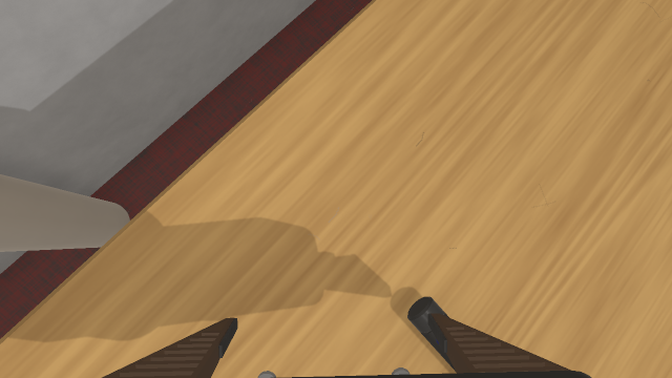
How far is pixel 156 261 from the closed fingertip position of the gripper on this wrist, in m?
0.077

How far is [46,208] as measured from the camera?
0.474 m

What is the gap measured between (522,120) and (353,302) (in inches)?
5.08

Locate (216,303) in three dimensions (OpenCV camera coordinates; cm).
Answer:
(-5.1, 4.9, 16.3)

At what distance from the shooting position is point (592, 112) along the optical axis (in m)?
0.212

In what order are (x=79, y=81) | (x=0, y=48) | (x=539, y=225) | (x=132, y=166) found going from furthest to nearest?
(x=132, y=166) > (x=79, y=81) > (x=0, y=48) > (x=539, y=225)

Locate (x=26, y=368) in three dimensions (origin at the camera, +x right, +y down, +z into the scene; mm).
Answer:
(-118, 69, 147)

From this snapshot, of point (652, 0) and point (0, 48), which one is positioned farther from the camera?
point (0, 48)

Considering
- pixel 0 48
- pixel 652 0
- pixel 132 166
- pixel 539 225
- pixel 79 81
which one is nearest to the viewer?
pixel 539 225

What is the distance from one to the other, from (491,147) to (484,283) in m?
0.069

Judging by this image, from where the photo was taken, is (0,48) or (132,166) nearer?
(0,48)

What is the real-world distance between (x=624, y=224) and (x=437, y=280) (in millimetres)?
112

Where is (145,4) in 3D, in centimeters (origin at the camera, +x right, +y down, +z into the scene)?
(-23.5, -22.8, 47.4)

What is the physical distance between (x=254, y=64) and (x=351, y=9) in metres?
0.278

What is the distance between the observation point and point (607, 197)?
206 mm

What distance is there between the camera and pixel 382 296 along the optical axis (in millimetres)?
177

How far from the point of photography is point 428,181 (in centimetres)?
18.8

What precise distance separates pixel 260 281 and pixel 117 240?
0.199 ft

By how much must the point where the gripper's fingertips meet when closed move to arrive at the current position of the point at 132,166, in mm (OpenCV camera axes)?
(-417, -100, 629)

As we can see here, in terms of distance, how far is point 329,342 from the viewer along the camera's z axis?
0.556 feet

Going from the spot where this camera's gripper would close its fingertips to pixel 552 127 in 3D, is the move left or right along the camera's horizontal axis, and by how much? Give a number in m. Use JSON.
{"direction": "right", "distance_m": 0.117}

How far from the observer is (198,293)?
0.531 ft

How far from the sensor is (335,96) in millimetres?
185

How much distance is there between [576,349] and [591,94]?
136mm

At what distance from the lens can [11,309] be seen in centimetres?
71.5

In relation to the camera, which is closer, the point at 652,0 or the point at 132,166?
the point at 652,0
